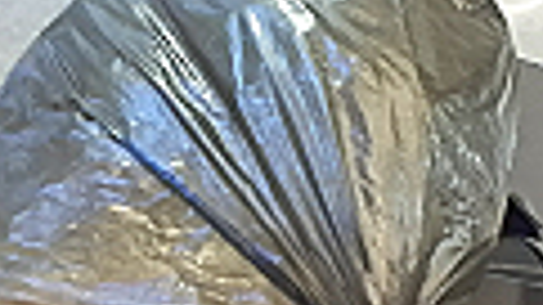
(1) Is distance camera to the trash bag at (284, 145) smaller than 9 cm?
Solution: No.
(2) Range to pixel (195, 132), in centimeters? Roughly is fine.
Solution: 13 cm.
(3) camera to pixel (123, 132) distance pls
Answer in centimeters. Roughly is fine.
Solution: 14 cm.
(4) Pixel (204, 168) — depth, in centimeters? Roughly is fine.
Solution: 13 cm.
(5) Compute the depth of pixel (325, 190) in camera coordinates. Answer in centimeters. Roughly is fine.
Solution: 12 cm.
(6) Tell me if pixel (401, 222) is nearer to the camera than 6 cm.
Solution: No.
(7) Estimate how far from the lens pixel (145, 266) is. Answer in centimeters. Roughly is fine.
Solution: 13 cm.
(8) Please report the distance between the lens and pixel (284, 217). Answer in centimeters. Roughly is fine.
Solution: 13 cm.
